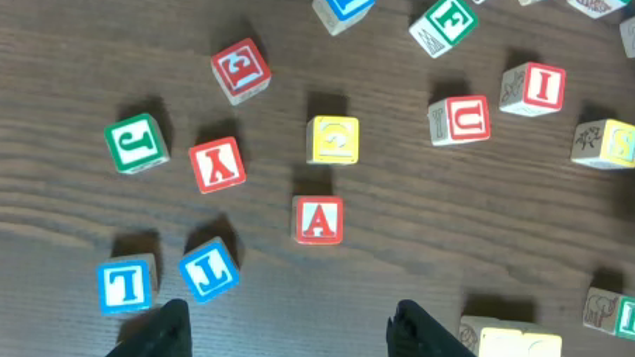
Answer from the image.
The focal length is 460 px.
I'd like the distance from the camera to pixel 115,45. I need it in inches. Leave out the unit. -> 12.0
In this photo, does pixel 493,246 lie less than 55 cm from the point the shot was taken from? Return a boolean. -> True
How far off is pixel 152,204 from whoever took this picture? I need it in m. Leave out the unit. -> 0.308
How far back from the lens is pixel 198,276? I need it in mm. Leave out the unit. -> 283
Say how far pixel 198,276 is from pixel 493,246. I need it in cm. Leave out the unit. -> 21.8
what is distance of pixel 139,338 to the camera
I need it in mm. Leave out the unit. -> 75
